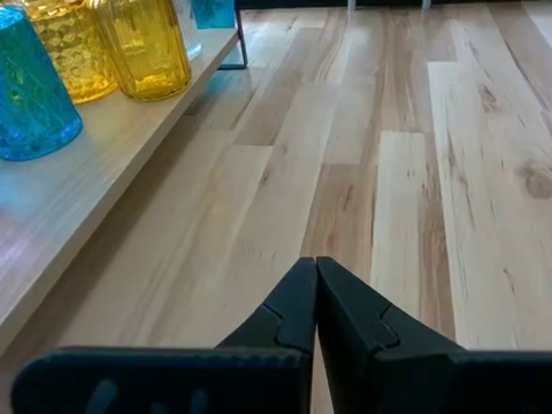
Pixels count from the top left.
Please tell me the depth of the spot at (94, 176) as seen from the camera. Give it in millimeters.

242 mm from the camera.

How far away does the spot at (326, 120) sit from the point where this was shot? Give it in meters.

Somewhere near 0.343 m.

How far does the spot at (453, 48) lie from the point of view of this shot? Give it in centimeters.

The camera is 42.4 cm from the spot at (453, 48).

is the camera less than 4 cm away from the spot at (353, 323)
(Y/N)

N

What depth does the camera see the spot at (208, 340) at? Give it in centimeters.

Somewhere near 19.8 cm.

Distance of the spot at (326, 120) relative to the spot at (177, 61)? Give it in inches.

About 5.4 in.

